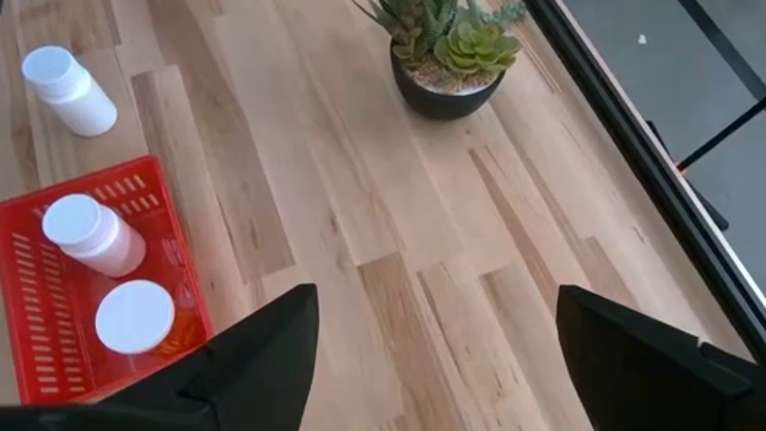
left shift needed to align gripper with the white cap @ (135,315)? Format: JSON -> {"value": true}
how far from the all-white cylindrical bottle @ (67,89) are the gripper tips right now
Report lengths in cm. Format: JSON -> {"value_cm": 38.3}
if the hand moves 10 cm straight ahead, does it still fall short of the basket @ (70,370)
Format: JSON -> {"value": true}
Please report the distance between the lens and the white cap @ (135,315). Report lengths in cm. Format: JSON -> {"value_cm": 29.1}
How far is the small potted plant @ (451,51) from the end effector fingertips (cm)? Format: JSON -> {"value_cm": 31.8}
